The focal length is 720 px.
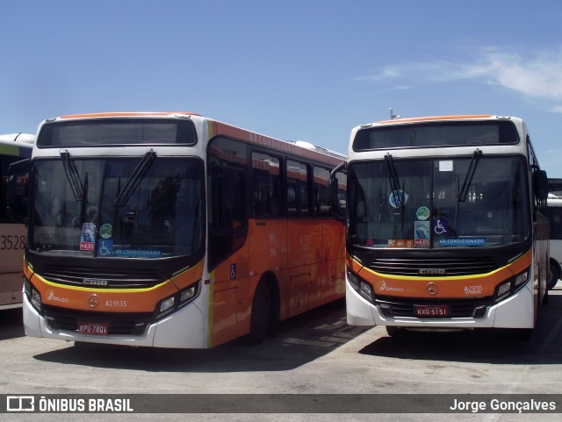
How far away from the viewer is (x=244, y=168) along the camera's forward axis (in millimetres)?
10734

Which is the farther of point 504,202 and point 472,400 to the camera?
point 504,202

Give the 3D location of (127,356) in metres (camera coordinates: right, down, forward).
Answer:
(-2.18, 2.08, 10.23)

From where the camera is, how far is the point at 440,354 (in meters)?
10.9

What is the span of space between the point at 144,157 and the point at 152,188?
417 mm

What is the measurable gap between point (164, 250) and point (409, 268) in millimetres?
3508

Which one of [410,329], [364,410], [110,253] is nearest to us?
[364,410]

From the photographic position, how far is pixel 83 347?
10844mm

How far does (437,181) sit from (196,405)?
4952 millimetres

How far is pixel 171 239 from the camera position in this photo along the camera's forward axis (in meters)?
9.18

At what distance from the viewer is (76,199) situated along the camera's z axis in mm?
9461

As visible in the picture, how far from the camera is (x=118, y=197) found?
9.28m

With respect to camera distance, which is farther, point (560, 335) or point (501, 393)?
point (560, 335)

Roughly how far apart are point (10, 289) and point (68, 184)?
13.0 feet

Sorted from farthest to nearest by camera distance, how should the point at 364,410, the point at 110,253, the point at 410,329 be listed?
the point at 410,329, the point at 110,253, the point at 364,410

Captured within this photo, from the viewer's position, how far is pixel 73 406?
7.30 meters

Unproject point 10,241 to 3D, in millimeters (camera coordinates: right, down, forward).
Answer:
(-4739, 539, 12594)

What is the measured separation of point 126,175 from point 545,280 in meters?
11.5

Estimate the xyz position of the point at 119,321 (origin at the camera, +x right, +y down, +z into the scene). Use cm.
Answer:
(-205, 141, 915)

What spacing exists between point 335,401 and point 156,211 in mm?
3321

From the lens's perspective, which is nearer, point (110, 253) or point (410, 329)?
point (110, 253)

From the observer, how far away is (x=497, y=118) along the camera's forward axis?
1040 centimetres

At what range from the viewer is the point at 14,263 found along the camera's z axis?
1267cm
